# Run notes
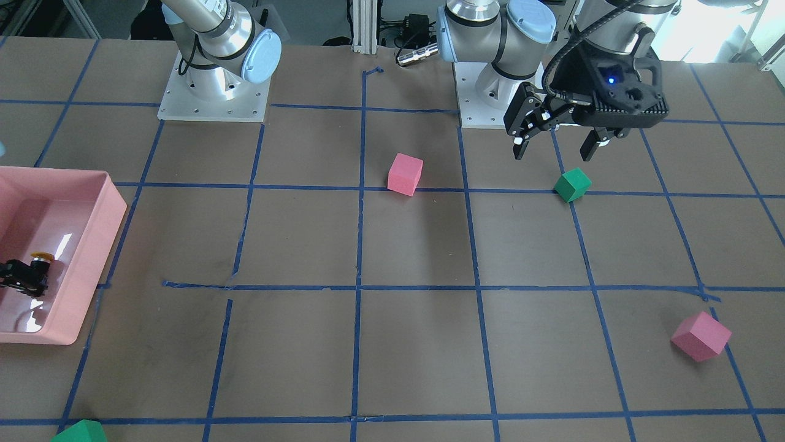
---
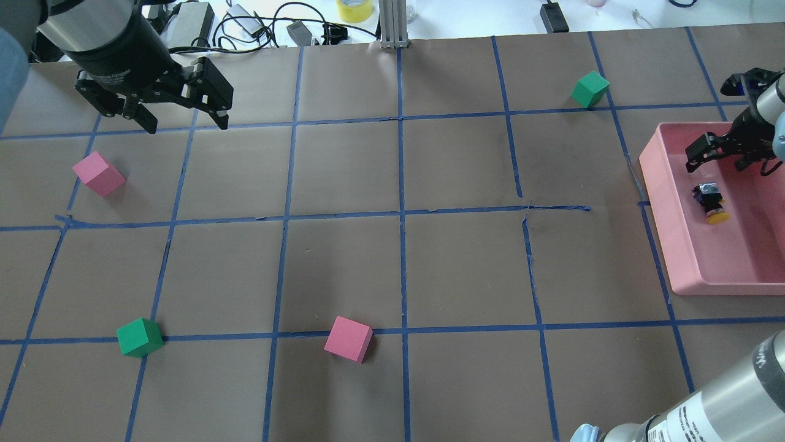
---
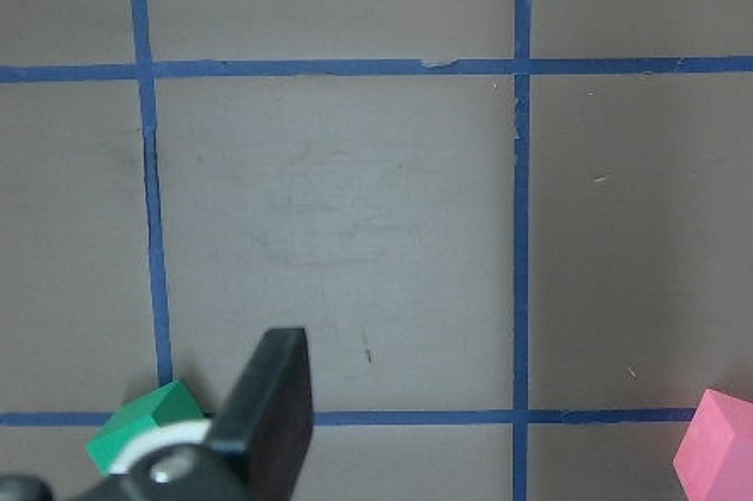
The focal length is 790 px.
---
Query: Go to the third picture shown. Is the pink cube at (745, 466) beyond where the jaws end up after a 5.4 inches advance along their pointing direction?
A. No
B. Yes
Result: B.
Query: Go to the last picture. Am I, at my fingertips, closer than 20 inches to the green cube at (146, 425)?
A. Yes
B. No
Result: A.
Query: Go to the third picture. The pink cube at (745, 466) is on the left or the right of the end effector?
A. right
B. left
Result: A.
